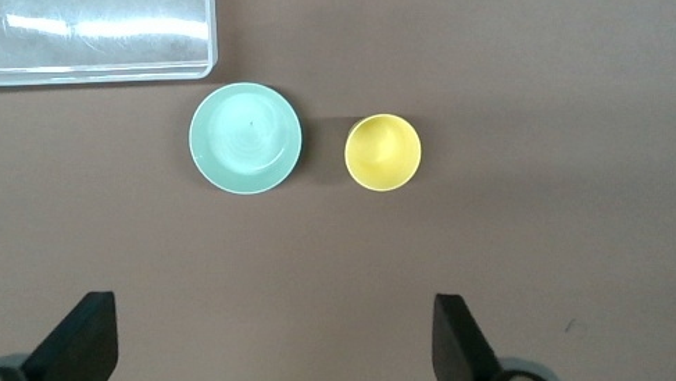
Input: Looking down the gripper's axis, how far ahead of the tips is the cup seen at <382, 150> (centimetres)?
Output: approximately 43.3 cm
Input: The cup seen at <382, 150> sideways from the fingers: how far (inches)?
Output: 3.6 in to the right
